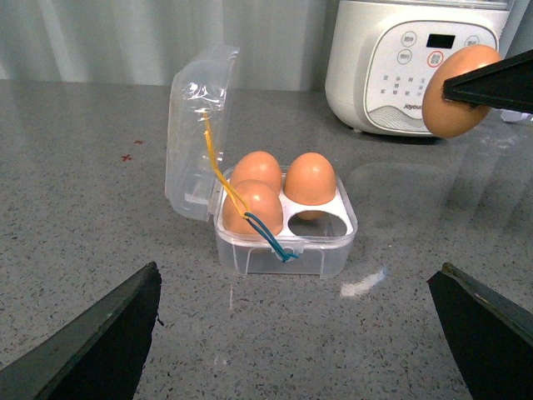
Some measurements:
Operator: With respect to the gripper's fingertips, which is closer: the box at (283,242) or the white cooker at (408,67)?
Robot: The box
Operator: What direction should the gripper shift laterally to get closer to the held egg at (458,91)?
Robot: Right
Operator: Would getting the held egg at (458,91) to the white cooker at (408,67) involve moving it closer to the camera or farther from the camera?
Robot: Farther
